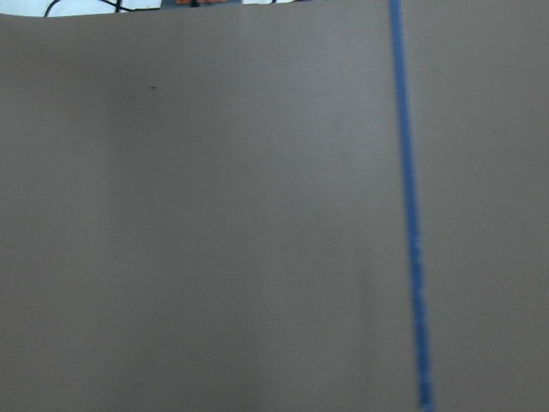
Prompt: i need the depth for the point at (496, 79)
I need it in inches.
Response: 13.5

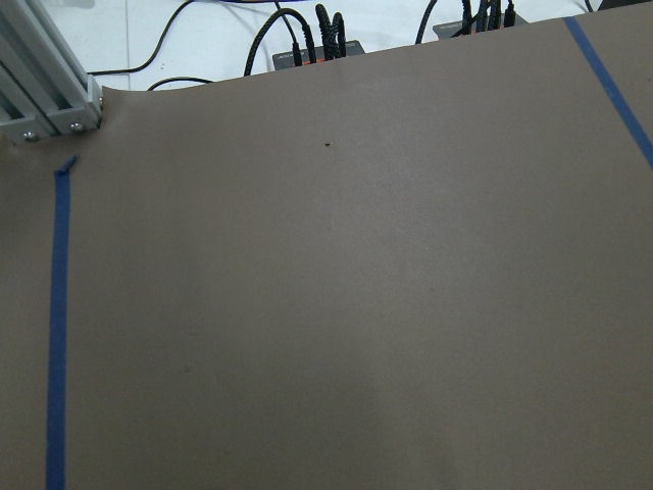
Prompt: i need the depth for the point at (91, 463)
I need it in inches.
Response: 9.8

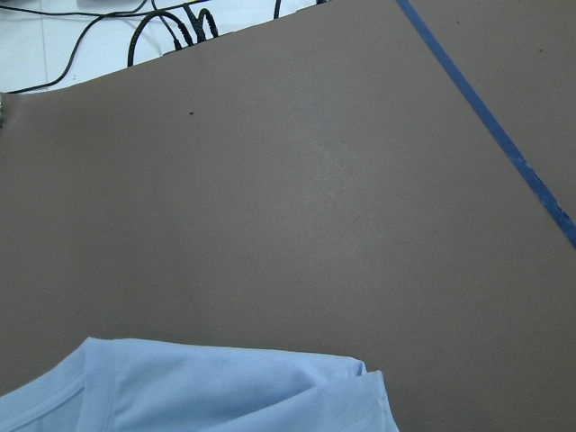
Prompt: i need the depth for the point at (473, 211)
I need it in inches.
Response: 11.3

